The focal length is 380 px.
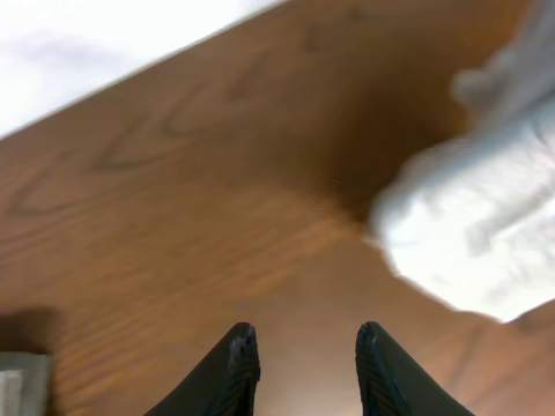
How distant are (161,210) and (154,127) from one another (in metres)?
0.118

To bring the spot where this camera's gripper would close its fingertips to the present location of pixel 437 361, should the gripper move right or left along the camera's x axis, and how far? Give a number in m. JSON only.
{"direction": "right", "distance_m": 0.177}

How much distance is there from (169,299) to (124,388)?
10.2cm

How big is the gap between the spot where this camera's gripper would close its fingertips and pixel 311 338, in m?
0.352

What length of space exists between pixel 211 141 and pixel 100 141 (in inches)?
5.68

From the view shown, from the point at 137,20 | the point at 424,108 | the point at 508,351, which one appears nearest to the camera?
the point at 508,351

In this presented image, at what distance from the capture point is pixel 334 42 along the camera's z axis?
1.816 ft

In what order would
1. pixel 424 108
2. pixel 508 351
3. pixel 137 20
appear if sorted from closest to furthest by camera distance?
pixel 508 351
pixel 137 20
pixel 424 108

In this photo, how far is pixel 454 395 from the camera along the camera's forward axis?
40.2 centimetres

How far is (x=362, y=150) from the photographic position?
1.632 feet

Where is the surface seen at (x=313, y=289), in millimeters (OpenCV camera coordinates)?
(44, 96, 443)

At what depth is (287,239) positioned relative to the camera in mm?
463

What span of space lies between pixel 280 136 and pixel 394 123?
0.160m

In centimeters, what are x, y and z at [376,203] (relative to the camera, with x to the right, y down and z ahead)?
(12.8, -0.5, 47.4)

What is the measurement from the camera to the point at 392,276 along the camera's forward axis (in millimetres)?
445

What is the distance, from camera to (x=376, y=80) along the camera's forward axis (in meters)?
0.531

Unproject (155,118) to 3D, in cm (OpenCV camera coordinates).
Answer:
(-16.3, -12.1, 51.9)

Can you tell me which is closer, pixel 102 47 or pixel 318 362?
pixel 318 362

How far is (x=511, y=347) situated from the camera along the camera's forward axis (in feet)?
1.363

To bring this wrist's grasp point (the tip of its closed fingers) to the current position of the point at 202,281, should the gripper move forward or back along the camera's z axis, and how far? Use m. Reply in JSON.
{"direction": "forward", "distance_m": 0.355}

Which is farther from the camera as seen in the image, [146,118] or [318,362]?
[146,118]

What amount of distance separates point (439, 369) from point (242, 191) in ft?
1.034

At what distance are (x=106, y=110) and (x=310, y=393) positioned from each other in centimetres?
44.3

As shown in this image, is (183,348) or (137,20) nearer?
(183,348)

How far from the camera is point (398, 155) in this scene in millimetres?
494

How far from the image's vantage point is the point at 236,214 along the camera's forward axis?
474 mm

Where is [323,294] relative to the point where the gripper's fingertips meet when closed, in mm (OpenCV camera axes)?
(48, 68, 346)
